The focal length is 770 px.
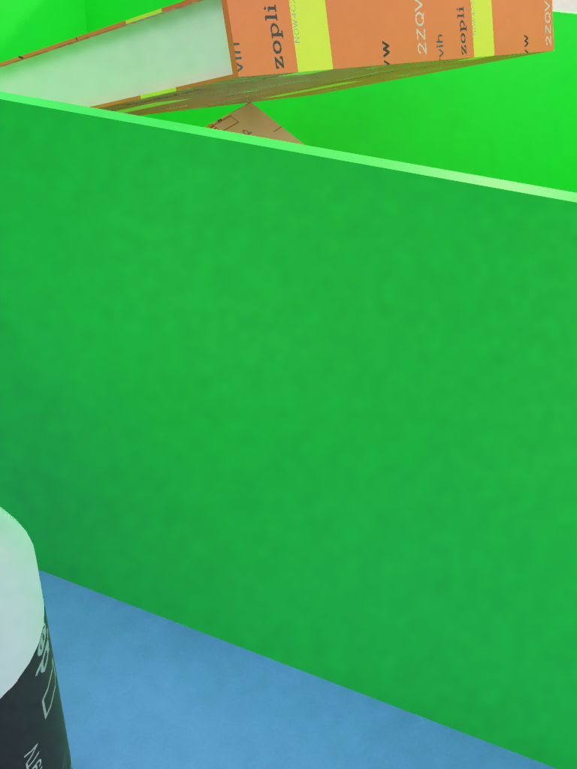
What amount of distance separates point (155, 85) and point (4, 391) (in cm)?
10.5

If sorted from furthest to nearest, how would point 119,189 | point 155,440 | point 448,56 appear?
point 448,56 → point 155,440 → point 119,189

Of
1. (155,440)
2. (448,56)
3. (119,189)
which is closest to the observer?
(119,189)

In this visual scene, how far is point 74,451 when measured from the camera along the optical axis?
24.4 centimetres

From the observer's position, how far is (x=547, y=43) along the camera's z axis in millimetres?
337

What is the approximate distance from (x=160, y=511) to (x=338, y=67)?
0.15 meters

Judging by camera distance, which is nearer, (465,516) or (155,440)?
(465,516)

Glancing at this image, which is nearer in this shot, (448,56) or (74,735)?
(74,735)

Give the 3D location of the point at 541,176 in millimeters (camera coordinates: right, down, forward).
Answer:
(142, -116, 432)

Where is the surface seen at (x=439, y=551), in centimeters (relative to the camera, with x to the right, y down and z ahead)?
(4.0, 4.5, 20.7)

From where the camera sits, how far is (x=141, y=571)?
10.33 inches

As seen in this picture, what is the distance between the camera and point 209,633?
10.44 inches

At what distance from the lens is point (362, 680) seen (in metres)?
0.25

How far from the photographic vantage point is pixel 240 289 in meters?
0.19

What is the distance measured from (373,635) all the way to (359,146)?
0.32m

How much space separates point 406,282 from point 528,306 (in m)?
0.03

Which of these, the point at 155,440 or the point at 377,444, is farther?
the point at 155,440

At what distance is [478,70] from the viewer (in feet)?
1.37

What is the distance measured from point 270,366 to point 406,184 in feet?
0.20

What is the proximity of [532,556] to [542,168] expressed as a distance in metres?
0.30

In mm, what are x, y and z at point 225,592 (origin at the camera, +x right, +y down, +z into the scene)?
(-20, 68, 251)

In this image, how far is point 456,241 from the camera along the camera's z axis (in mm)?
163

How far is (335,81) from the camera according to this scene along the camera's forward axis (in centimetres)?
31.3
